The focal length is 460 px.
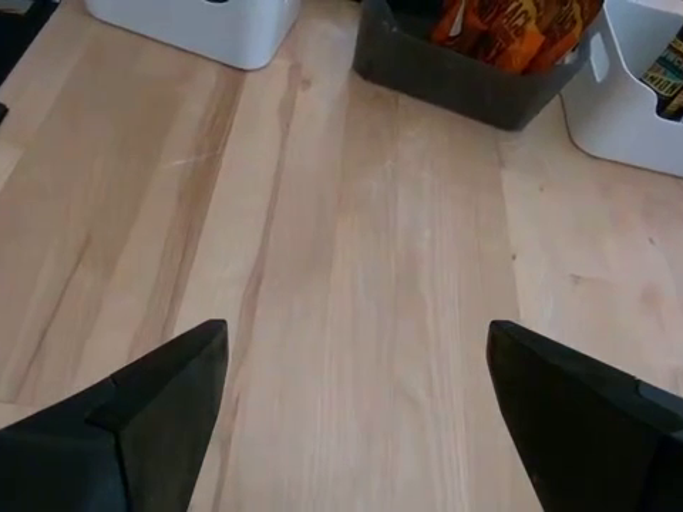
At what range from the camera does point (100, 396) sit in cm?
6.6

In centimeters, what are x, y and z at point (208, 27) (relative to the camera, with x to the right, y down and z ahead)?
(-11.5, -19.7, 39.0)

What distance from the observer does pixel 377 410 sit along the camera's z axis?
0.28 metres

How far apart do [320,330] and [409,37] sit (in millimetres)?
261

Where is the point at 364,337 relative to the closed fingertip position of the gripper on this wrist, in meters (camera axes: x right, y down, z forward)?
(0.011, 0.035, 0.195)

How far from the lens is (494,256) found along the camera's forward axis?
0.36 meters

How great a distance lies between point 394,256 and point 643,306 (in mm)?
201

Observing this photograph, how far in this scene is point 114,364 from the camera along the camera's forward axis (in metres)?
0.26

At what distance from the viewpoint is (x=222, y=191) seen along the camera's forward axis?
340 mm

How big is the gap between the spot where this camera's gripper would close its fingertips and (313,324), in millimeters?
195

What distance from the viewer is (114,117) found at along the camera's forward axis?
0.35 meters

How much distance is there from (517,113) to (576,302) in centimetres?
17.9

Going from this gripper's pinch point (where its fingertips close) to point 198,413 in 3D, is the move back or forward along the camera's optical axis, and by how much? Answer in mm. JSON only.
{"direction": "back", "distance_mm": 25}

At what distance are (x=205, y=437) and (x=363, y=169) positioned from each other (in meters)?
0.31

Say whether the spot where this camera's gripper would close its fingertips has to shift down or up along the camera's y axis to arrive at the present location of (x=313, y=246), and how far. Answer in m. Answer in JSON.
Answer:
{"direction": "up", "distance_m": 0.026}

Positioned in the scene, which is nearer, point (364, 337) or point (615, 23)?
point (364, 337)

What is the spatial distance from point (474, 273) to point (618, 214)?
0.17 m

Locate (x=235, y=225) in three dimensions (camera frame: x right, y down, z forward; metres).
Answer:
(-0.076, -0.022, 0.327)

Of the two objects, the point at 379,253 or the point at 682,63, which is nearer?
the point at 379,253

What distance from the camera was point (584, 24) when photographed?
1.211 ft

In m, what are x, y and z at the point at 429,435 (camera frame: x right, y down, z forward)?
(0.052, 0.109, 0.281)

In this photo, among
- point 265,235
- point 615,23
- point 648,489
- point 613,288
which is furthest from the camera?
point 615,23

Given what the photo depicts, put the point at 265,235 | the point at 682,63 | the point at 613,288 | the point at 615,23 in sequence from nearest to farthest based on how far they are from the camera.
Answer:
the point at 265,235
the point at 613,288
the point at 682,63
the point at 615,23

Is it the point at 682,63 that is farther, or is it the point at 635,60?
the point at 635,60

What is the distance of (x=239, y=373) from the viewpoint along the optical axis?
0.901ft

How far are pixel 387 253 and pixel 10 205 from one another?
26.3 cm

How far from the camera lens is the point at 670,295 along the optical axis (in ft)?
1.25
